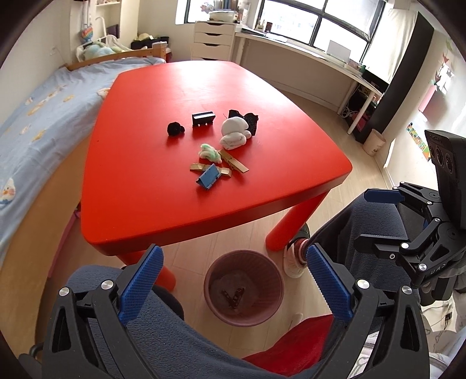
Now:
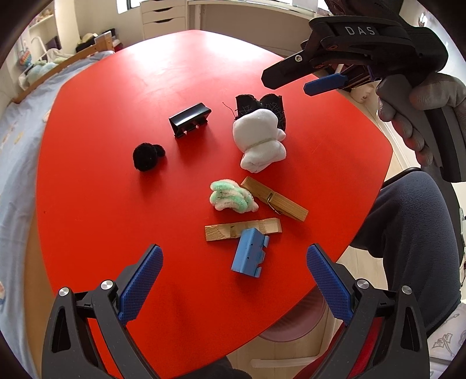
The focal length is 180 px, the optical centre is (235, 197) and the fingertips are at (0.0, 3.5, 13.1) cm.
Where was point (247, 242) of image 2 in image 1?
[208, 168]
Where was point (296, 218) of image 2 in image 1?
[239, 170]
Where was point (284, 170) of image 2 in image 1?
[245, 151]
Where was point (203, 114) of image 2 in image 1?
[211, 117]
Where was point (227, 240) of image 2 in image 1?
[200, 171]
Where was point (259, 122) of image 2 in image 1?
[234, 122]
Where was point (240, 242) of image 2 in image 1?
[205, 170]
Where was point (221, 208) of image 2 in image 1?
[201, 155]
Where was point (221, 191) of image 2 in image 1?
[204, 148]
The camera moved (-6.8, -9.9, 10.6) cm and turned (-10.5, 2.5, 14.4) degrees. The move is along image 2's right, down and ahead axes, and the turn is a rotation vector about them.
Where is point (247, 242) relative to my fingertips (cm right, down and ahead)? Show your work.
Match in image 1: (208, 168)
Lens distortion: small
Without the rotation = (208, 168) rotated by (10.5, -2.5, -14.4) degrees = (188, 142)
Disparity in y = 142 - 242 = -100 px
Pixels from centre = 142 - 197 = -55 px
Depth = (focal length × move down - pixels from centre × move ahead) / disparity = (180 × (-9.9) - (-55) × 10.6) / (-100) = (-1782 - (-583)) / (-100) = -1199 / (-100) = 12.0 cm
Right of the camera = (x - centre x) × depth / focal length = (247 - 235) × 12.0 / 180 = 0.8 cm
Down from the camera = (y - centre y) × depth / focal length = (242 - 197) × 12.0 / 180 = 3.0 cm
From the fingertips = (right, down, depth) - fingertips = (0.8, 3.0, 12.0) - (0.0, 3.5, 13.1) = (0.8, -0.5, -1.1) cm
Between the fingers? yes
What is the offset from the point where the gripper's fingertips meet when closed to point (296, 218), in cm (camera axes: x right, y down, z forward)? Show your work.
Match in image 1: (239, 170)
Lens distortion: small
Without the rotation = (239, 170) rotated by (10.5, -2.5, -14.4) degrees = (220, 136)
Disparity in y = 136 - 218 = -82 px
Pixels from centre = 136 - 197 = -61 px
Depth = (focal length × move down - pixels from centre × move ahead) / disparity = (180 × (-9.9) - (-61) × 10.6) / (-82) = (-1782 - (-646.6)) / (-82) = -1135.4 / (-82) = 13.8 cm
Right of the camera ≈ 4.9 cm
Down from the camera ≈ 1.7 cm
From the fingertips = (right, down, depth) - fingertips = (4.9, 1.7, 13.8) - (0.0, 3.5, 13.1) = (4.9, -1.8, 0.7) cm
Between the fingers? maybe
